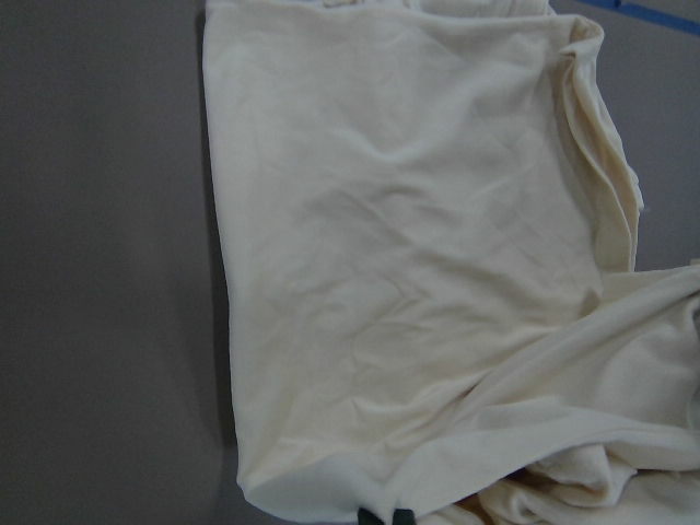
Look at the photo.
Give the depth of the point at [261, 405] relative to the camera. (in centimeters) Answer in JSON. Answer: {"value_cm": 27.1}
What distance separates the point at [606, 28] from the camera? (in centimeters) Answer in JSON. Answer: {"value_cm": 36.6}
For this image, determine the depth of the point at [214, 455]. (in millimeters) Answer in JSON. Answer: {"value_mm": 283}
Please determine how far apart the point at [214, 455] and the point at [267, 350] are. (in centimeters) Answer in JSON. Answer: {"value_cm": 6.7}
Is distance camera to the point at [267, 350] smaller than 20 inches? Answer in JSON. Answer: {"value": true}
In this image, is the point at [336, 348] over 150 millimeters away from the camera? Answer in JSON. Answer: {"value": true}
